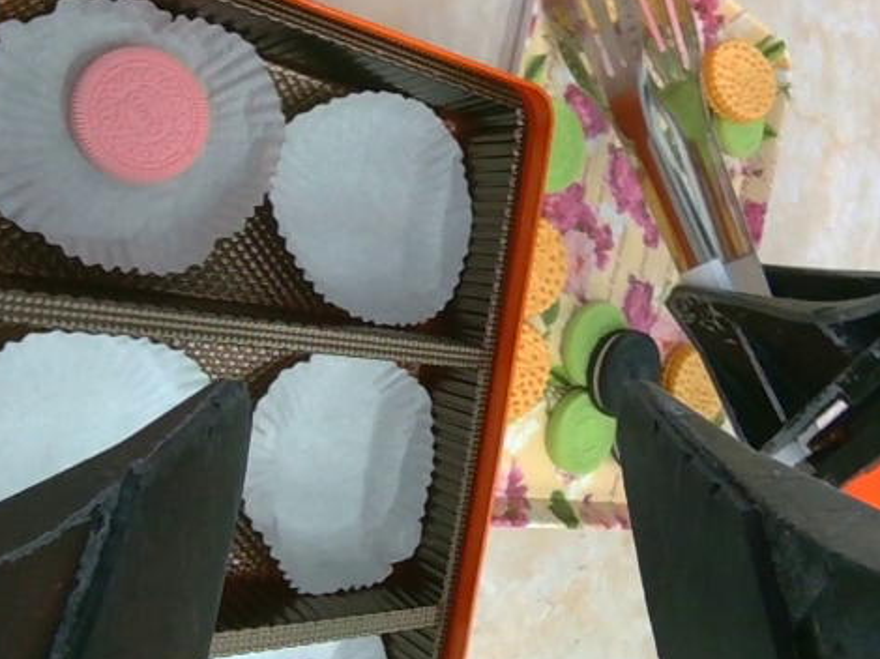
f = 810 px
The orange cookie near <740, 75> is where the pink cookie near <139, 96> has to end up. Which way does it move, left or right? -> right
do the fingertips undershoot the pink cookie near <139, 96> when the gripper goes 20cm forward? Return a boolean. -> false
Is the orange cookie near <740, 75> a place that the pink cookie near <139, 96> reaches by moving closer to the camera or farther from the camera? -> farther
